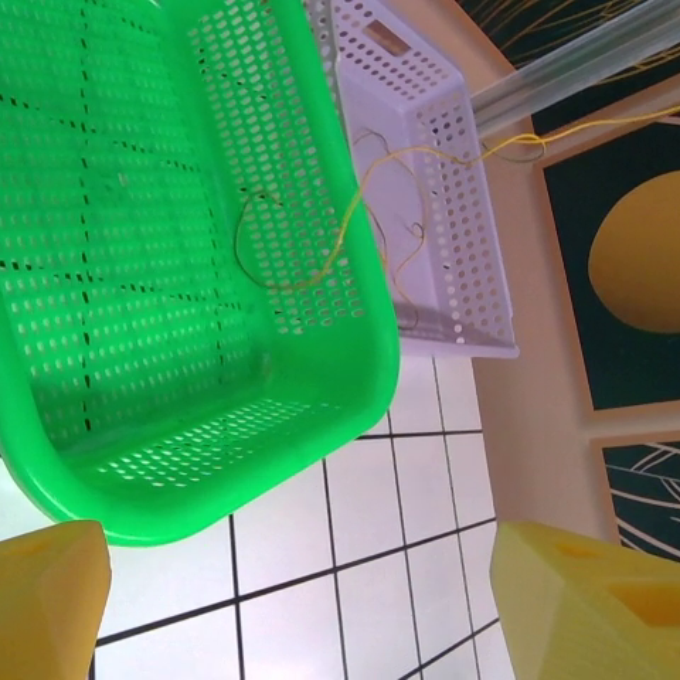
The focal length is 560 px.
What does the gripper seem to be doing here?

It seems to be handling yellow string or wire draped over the baskets, though the exact task isn't clear.

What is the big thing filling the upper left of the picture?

A green plastic basket

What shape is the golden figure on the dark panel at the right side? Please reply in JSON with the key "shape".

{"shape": "round"}

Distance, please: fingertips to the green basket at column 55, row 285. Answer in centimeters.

26 cm

